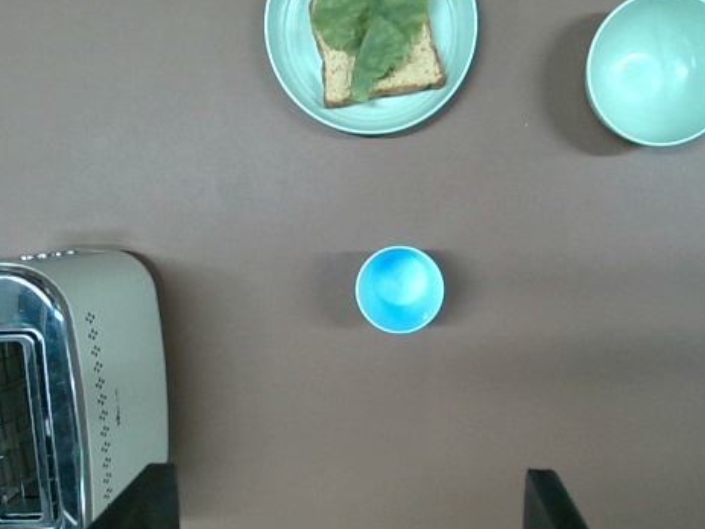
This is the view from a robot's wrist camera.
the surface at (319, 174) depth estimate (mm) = 592
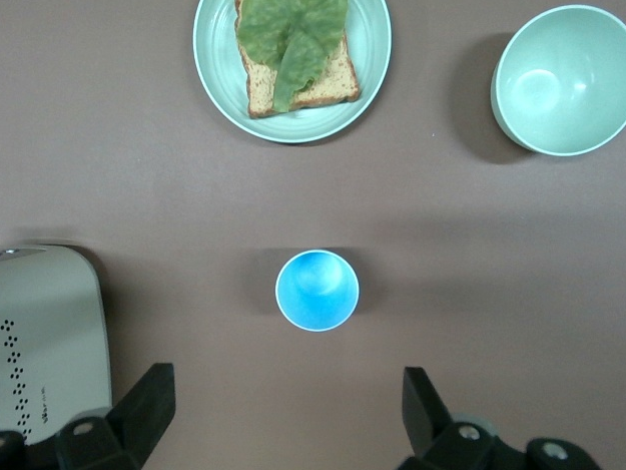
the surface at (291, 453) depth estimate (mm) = 464
